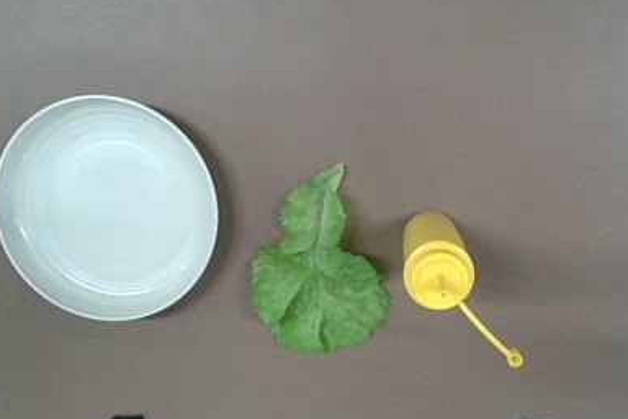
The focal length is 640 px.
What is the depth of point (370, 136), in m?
0.552
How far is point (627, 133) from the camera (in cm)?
54.2
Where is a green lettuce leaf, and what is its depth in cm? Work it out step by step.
Position in the image: (319, 295)
Opposite edges: (286, 201), (337, 346)
Size in pixels = √((337 − 286)² + (346 − 201)²) = 154 px
Actual size ≈ 13.9 cm
Distance from the camera = focal length × actual size / size in pixels = 640 × 13.9 / 154 = 57.8 cm
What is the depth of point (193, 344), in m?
0.589
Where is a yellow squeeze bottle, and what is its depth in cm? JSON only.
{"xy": [439, 267], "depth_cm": 41.3}
